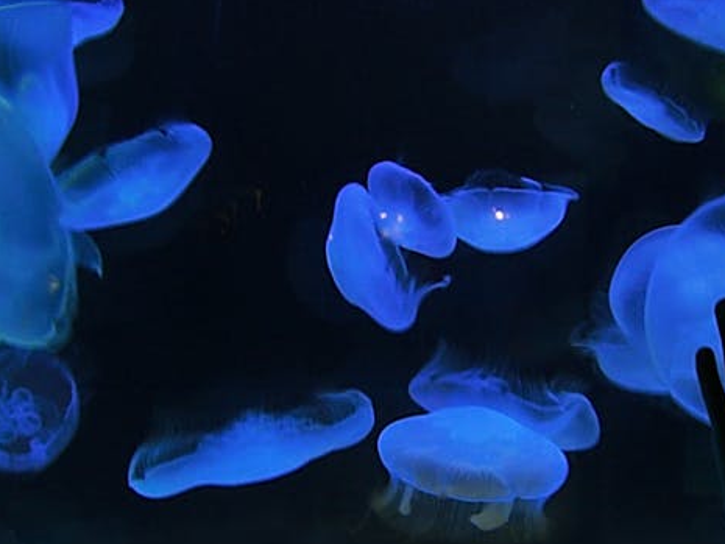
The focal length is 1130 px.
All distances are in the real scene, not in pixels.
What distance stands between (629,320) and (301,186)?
0.95m

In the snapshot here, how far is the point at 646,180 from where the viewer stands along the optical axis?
3.08 meters

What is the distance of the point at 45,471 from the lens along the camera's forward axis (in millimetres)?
2922

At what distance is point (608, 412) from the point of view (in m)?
3.11

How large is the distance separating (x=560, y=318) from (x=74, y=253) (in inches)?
50.0

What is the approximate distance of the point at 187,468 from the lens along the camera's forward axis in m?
2.93

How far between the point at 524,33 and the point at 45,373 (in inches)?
60.2

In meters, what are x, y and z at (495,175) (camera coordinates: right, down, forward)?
(0.36, -0.25, 3.01)

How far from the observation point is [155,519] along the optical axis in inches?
118

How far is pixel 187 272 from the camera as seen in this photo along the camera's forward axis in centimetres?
294

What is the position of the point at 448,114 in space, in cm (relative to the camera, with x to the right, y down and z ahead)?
(24, -41, 303)

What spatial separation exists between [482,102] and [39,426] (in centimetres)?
142

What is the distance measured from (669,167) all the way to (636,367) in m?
0.56

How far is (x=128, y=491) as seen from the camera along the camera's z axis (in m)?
2.97

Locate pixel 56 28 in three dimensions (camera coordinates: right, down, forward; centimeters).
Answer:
(-73, -58, 284)

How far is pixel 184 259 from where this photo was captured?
9.64ft

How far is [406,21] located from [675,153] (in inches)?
32.6

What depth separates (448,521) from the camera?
3120 millimetres
